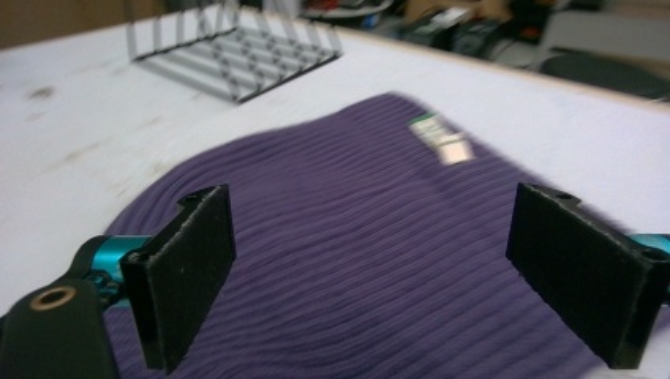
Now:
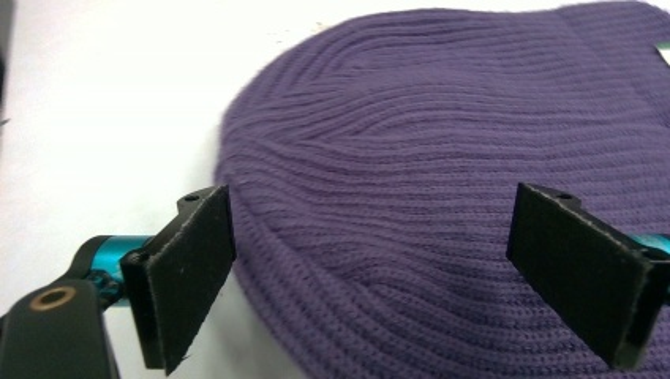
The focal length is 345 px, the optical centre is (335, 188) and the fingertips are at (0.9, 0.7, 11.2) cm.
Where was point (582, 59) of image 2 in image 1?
[365, 144]
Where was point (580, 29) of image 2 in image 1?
[358, 122]
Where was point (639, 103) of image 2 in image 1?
[407, 167]
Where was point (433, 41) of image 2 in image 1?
[254, 161]
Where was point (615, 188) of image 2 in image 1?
[404, 235]
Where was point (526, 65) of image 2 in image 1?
[328, 160]
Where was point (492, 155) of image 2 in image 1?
[312, 243]
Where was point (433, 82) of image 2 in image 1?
[257, 198]
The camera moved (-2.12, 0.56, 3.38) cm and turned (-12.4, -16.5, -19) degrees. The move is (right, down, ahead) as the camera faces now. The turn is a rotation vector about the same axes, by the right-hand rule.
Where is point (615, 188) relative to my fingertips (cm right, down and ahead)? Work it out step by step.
Same point in image 1: (404, 235)
Lens distortion: small
Without the rotation = (404, 235) rotated by (12.4, 16.5, 19) degrees = (505, 201)
Parallax in x = 505 − 615 = -110 px
Pixels from centre = 505 − 335 = 170 px
Depth = (focal length × move right − pixels from centre × move ahead) / parallax = (345 × (-2.12) − 170 × 3.38) / (-110) = (-731.4 − 574.6) / (-110) = -1306 / (-110) = 11.9 cm
Right of the camera = (x − centre x) × depth / focal length = (615 − 335) × 11.9 / 345 = 9.7 cm
Down from the camera = (y − centre y) × depth / focal length = (188 − 188) × 11.9 / 345 = 0.0 cm
Offset = (right, down, depth) − fingertips = (9.7, 0.0, 11.9) − (0.9, 0.7, 11.2) = (8.8, -0.7, 0.7) cm
Between the fingers? no
